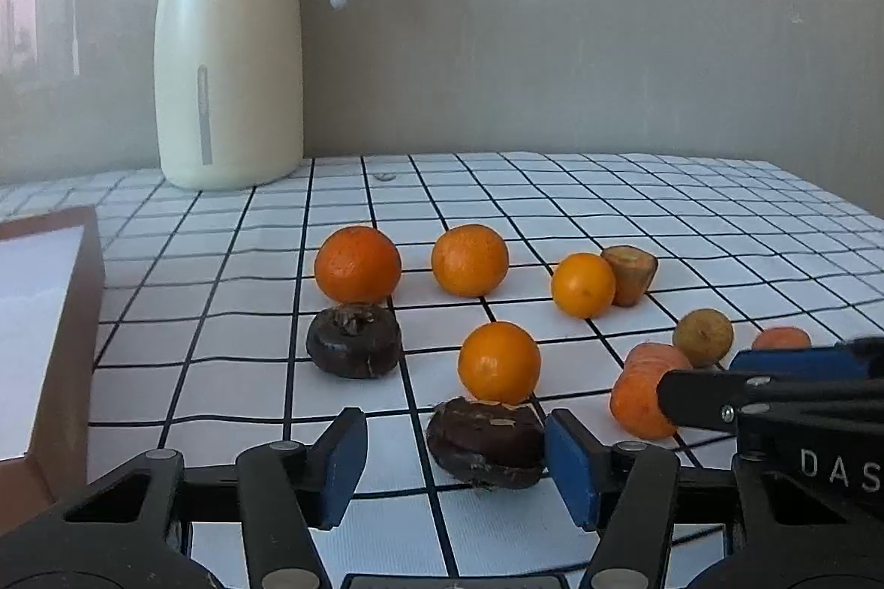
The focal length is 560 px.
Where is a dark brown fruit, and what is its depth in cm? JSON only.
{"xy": [487, 444], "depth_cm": 13.9}
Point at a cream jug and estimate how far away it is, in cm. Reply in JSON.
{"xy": [230, 31], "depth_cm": 38.7}
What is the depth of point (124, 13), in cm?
45.1
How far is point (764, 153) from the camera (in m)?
0.671
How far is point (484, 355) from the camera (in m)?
0.204
